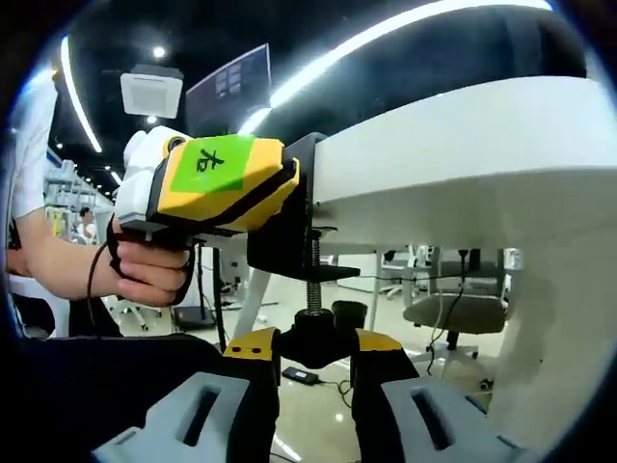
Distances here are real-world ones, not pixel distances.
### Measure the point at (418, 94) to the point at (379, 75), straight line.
Straight line: 65.7 centimeters.

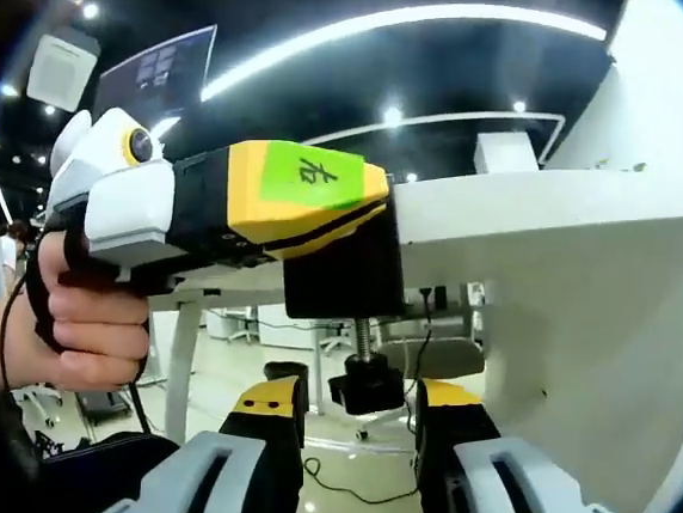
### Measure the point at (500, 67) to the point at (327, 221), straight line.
Straight line: 325.2 centimeters.

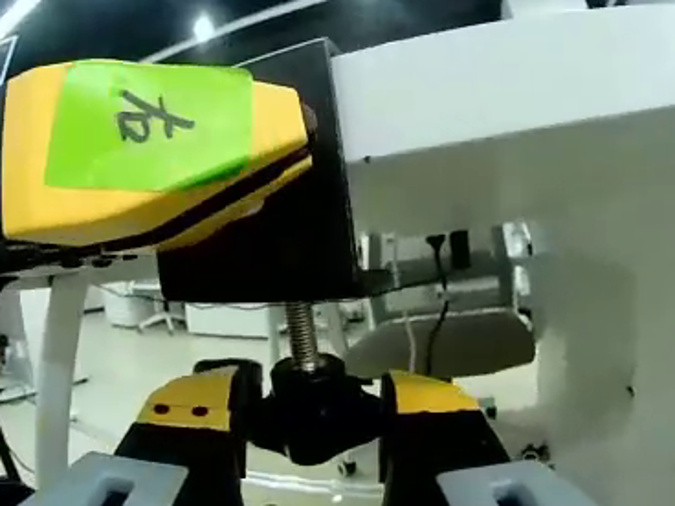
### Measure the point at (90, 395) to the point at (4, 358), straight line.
Straight line: 49.5 centimeters.

